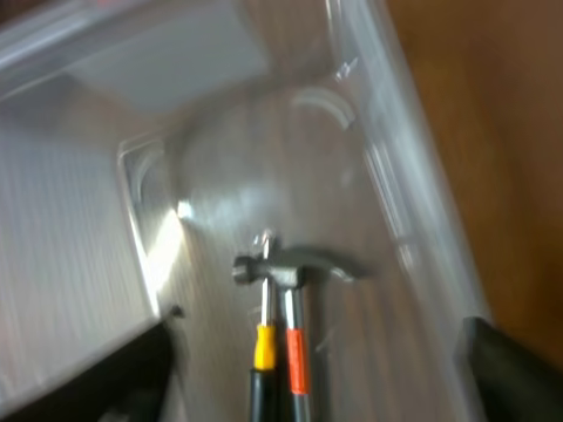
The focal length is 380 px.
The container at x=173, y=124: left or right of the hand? It's left for the container.
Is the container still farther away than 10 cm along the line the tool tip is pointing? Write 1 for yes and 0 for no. 1
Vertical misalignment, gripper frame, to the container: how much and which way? Move 2.1 cm up.
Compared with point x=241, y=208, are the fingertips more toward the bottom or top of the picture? The fingertips are nearer the bottom of the picture than point x=241, y=208.
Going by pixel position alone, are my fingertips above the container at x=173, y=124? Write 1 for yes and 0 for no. 0.
